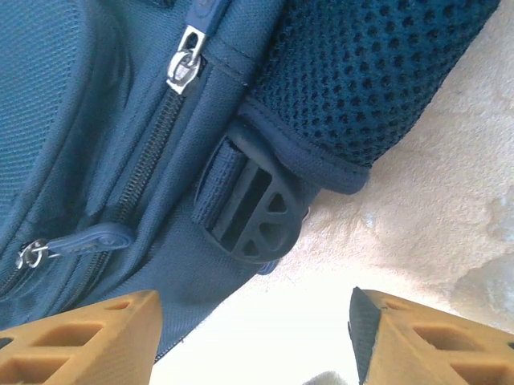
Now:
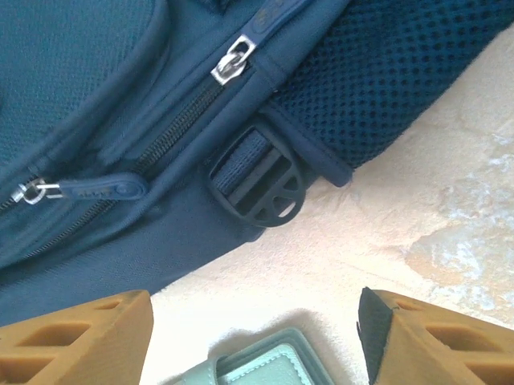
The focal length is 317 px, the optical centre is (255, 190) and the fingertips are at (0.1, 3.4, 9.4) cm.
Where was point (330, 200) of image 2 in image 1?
[337, 230]
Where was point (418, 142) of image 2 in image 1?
[442, 140]
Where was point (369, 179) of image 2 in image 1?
[382, 197]
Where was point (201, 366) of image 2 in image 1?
out of view
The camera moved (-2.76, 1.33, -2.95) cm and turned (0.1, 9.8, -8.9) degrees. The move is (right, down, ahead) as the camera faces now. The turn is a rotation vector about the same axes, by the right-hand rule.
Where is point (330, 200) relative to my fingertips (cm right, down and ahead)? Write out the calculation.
In image 1: (337, 230)
Lens distortion: small
Without the rotation = (337, 230) rotated by (-0.1, -9.8, 8.9) degrees = (274, 237)
Disparity in x = 274 - 330 = -56 px
Pixels from centre = 274 - 255 = 19 px
Depth = (focal length * move right - pixels from centre * move ahead) / disparity = (317 * (-2.76) - 19 * (-2.95)) / (-56) = (-874.92 - (-56.05)) / (-56) = -818.87 / (-56) = 14.6 cm
Right of the camera = (x - centre x) * depth / focal length = (330 - 255) * 14.6 / 317 = 3.5 cm
Down from the camera = (y - centre y) * depth / focal length = (200 - 190) * 14.6 / 317 = 0.5 cm
From the fingertips = (right, down, depth) - fingertips = (3.5, 0.5, 14.6) - (0.1, 3.4, 9.4) = (3.4, -2.9, 5.2) cm
Would closing now pinch that exact spot? no
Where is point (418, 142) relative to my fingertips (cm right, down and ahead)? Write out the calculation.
In image 1: (442, 140)
Lens distortion: small
Without the rotation = (442, 140) rotated by (-0.1, -9.8, 8.9) degrees = (380, 168)
Disparity in x = 380 - 418 = -38 px
Pixels from centre = 380 - 255 = 125 px
Depth = (focal length * move right - pixels from centre * move ahead) / disparity = (317 * (-2.76) - 125 * (-2.95)) / (-38) = (-874.92 - (-368.75)) / (-38) = -506.17 / (-38) = 13.3 cm
Right of the camera = (x - centre x) * depth / focal length = (418 - 255) * 13.3 / 317 = 6.8 cm
Down from the camera = (y - centre y) * depth / focal length = (142 - 190) * 13.3 / 317 = -2.0 cm
From the fingertips = (right, down, depth) - fingertips = (6.8, -2.0, 13.3) - (0.1, 3.4, 9.4) = (6.7, -5.4, 3.9) cm
Would closing now pinch that exact spot? no
